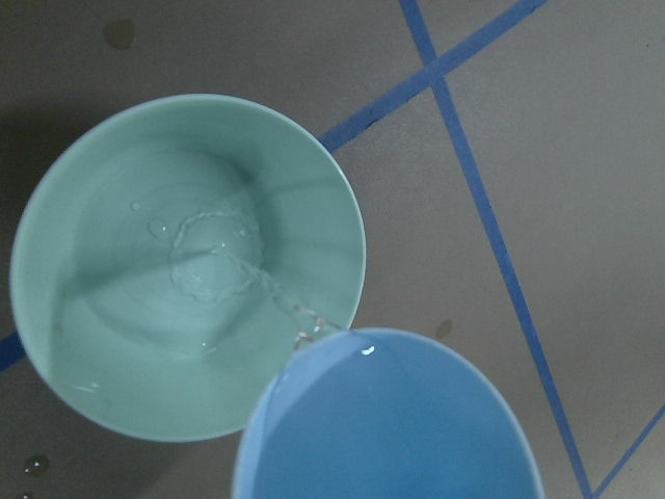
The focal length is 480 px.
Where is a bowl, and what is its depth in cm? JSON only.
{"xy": [197, 213], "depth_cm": 19.5}
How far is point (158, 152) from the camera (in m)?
0.177
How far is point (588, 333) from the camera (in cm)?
35.7
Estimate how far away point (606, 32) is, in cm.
30.5
